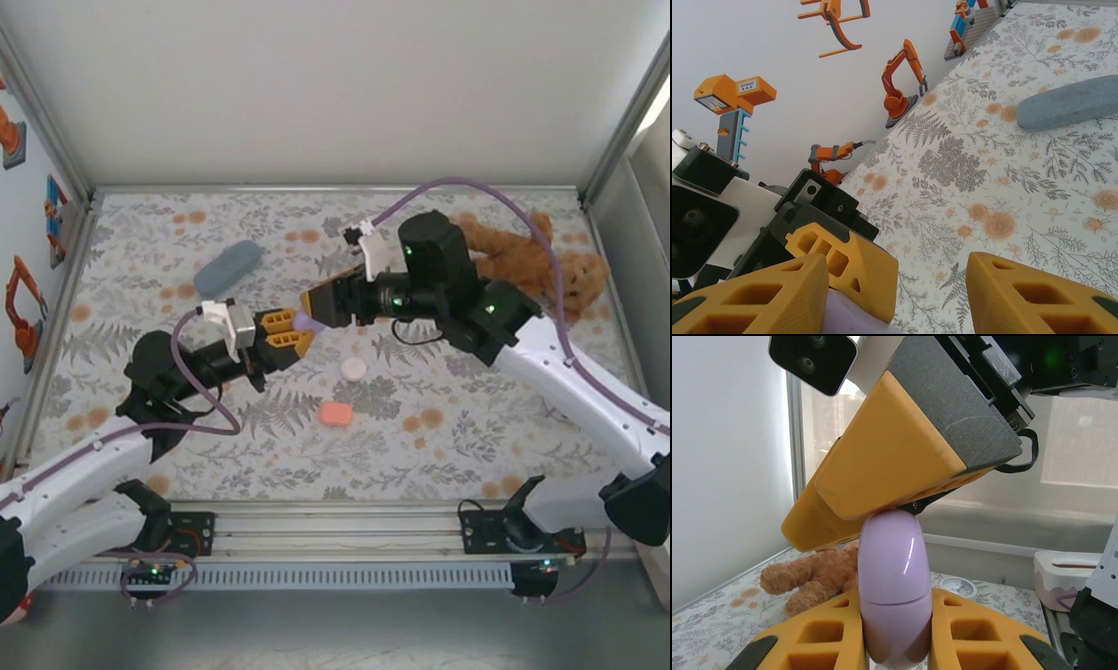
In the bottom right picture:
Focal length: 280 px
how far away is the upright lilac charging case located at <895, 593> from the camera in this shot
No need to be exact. 7 centimeters
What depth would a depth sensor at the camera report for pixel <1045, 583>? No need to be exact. 58 centimeters
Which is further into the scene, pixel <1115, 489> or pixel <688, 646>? Pixel <1115, 489>
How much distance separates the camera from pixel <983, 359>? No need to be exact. 11 centimeters
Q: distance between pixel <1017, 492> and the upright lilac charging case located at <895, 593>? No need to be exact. 76 centimeters
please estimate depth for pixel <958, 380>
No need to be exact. 8 centimeters
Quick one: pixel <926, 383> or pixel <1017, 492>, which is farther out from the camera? Pixel <1017, 492>
